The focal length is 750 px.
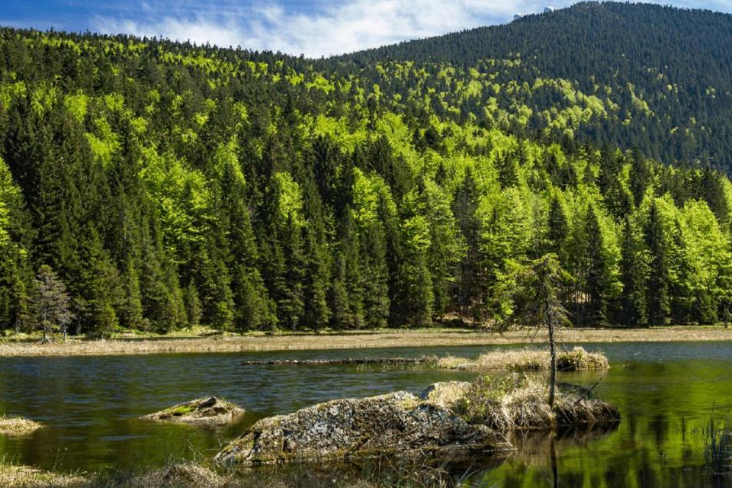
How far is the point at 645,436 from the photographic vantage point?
22.1 meters

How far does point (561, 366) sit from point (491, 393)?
1984 cm

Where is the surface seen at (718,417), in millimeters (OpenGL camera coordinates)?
(12048, -5934, -25062)

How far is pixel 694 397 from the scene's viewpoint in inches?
1222

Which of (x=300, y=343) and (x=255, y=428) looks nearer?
(x=255, y=428)

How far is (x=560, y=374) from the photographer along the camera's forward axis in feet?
132

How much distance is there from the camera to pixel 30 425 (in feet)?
84.6

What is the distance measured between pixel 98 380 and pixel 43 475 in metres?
26.5

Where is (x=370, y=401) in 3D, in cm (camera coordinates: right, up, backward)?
(15, -446, -2125)

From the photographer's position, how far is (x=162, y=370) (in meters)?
47.6

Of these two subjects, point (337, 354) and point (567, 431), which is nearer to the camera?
point (567, 431)

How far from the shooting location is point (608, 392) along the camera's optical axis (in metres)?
33.0

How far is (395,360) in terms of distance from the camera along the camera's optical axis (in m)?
49.9

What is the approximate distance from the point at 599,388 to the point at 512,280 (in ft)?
34.8

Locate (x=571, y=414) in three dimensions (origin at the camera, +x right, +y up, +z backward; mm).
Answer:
(6842, -5677, -24667)

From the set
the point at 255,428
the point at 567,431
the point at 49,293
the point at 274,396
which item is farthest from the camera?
the point at 49,293

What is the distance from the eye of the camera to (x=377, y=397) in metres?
21.6

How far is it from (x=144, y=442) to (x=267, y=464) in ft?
17.5

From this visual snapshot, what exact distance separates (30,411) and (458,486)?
927 inches

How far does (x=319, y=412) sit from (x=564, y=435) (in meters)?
7.81

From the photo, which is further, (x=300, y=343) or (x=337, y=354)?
(x=300, y=343)

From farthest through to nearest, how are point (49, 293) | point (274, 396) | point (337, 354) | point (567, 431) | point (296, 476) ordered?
point (49, 293)
point (337, 354)
point (274, 396)
point (567, 431)
point (296, 476)

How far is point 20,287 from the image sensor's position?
3188 inches
